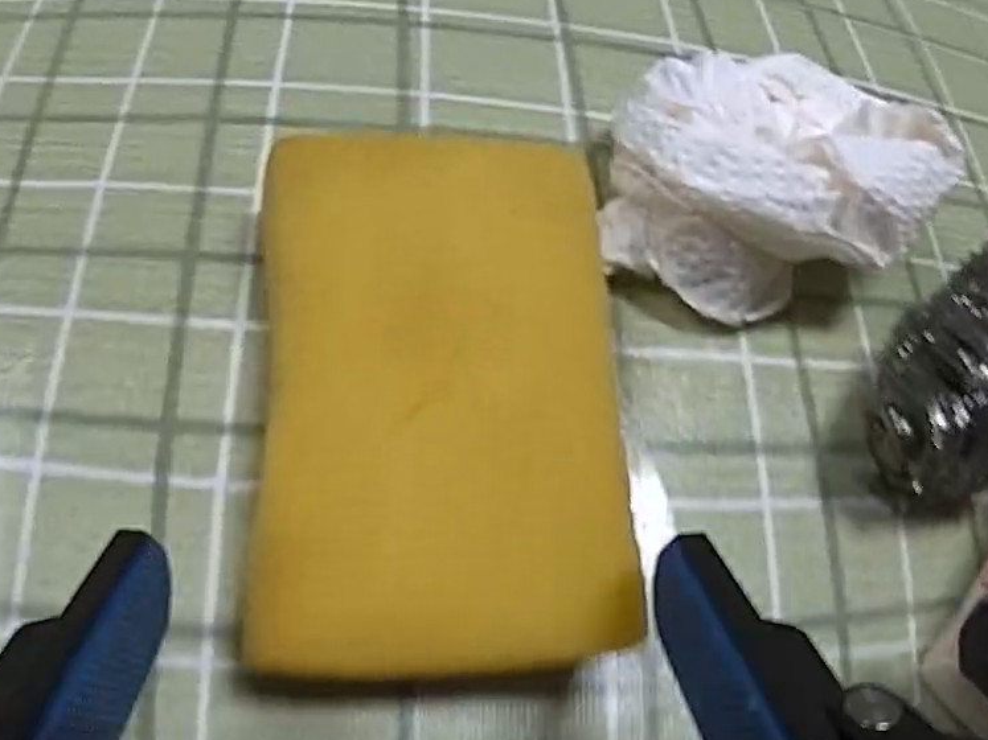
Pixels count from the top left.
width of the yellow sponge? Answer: About 5.9 cm, judging by the image.
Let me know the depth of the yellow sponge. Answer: The camera is 13.0 cm from the yellow sponge.
